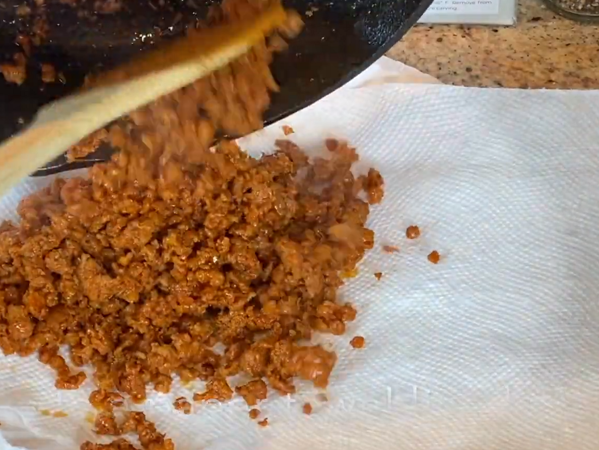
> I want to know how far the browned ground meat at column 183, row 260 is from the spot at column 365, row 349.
9 centimetres
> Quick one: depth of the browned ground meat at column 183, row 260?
54 centimetres
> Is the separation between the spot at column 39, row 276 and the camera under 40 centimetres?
No
